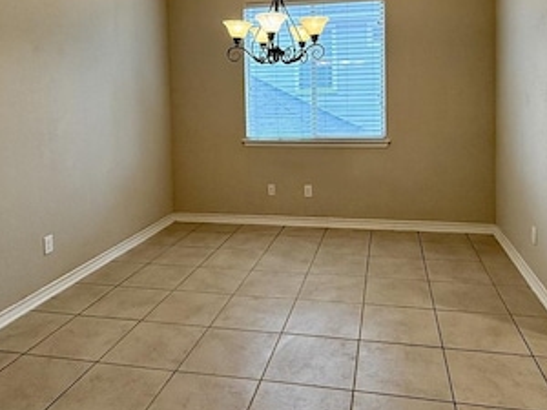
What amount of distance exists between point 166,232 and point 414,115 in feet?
8.99

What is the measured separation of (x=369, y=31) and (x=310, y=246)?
2.13 m

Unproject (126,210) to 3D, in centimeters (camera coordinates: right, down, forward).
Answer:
(-132, 0, 426)

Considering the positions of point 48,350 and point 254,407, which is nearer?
point 254,407

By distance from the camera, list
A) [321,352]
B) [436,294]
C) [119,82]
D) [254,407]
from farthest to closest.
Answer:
[119,82]
[436,294]
[321,352]
[254,407]

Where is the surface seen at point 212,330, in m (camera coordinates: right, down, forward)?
(-0.35, 0.68, 2.86)

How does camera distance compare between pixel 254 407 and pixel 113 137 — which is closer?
pixel 254 407

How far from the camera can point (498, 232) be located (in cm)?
425

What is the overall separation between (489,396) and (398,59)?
3.01 m

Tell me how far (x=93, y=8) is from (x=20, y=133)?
1.25m

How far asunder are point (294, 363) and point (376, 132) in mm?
2638

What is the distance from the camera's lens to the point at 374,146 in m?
4.46

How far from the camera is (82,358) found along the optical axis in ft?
8.69

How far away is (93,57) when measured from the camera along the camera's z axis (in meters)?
3.58

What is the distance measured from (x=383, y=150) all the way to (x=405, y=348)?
7.57ft

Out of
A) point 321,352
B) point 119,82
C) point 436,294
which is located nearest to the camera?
point 321,352

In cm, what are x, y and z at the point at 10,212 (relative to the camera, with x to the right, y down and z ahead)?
(-163, 1, 296)

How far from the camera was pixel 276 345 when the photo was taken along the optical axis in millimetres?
2681

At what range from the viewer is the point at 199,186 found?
504 cm

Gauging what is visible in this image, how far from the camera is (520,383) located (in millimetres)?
2284

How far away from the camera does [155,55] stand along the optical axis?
4.50m

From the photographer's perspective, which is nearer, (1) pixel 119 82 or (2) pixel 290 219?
(1) pixel 119 82

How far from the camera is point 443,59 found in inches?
161
